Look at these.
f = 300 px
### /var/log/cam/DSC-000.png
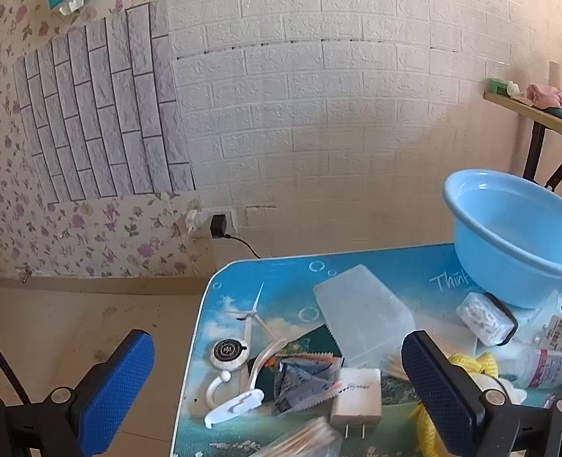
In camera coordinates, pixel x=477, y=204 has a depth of 15 inches.
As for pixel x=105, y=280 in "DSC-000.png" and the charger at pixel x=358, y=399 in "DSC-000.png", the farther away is pixel x=105, y=280 in "DSC-000.png".
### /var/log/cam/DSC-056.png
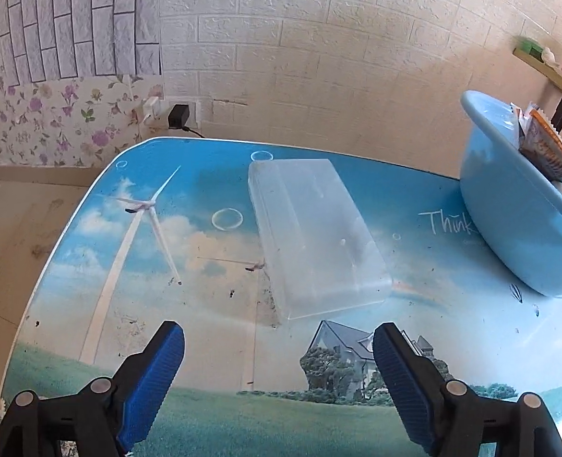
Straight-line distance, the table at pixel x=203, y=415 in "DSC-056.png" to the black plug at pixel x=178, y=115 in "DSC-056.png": 29 inches.
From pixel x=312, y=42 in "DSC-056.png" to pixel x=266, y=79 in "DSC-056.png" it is 6 inches.
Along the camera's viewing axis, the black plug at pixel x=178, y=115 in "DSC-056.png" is 27 inches out.
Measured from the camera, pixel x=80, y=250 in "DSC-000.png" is 40 inches away.
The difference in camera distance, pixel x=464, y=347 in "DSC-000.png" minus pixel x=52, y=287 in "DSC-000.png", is -35 inches.
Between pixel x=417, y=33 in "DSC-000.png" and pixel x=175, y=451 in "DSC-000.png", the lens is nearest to pixel x=175, y=451 in "DSC-000.png".
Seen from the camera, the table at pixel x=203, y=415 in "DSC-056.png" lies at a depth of 4 inches.
